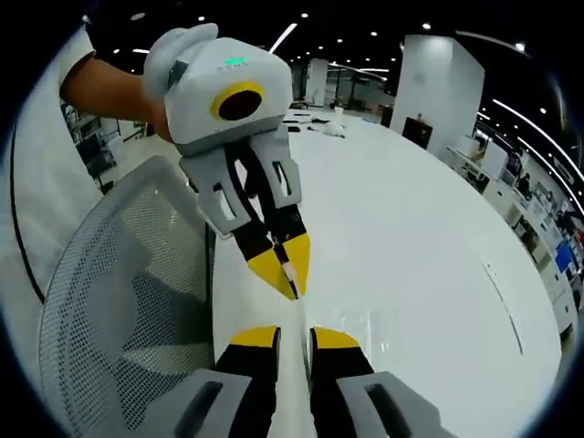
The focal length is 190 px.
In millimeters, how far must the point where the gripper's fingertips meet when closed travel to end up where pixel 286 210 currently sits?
74

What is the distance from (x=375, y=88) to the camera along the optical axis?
3.834 meters

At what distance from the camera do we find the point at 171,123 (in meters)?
0.076

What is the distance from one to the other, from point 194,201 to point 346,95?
19.579ft

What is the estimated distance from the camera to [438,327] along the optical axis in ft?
0.673

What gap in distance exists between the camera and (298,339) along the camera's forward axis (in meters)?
0.199

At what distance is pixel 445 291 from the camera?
0.252 meters

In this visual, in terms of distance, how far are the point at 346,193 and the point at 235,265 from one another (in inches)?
11.74

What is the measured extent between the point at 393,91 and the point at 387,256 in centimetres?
351.9

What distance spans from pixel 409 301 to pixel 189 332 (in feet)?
1.012

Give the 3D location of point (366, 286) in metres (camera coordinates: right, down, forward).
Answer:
(0.107, 0.078, 0.257)

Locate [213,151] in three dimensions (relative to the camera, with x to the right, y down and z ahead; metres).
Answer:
(-0.054, -0.056, 0.117)

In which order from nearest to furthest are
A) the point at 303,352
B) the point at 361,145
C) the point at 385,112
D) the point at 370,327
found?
the point at 303,352 → the point at 370,327 → the point at 361,145 → the point at 385,112

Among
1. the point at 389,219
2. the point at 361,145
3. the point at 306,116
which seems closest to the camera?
the point at 389,219

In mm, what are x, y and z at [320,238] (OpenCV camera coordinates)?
(47, 9, 320)

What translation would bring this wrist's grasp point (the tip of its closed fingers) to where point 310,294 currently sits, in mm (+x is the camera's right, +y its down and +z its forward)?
(13, 25, 117)

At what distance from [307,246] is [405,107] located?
2991 mm

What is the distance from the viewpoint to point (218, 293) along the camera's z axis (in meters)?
0.232

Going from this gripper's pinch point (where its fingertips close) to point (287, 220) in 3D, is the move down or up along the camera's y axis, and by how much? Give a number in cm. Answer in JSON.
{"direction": "up", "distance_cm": 6.4}

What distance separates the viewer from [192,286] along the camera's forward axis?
241 mm

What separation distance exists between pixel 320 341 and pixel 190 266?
0.784 ft

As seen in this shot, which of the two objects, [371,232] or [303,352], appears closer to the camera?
[303,352]

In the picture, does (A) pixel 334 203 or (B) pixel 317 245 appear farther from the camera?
(A) pixel 334 203

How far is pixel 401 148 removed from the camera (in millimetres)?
879

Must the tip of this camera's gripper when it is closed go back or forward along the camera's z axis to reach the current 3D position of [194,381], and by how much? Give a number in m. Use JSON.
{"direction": "back", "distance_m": 0.083}

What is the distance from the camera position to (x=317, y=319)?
0.219 meters

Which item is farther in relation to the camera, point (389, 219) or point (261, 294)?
point (389, 219)
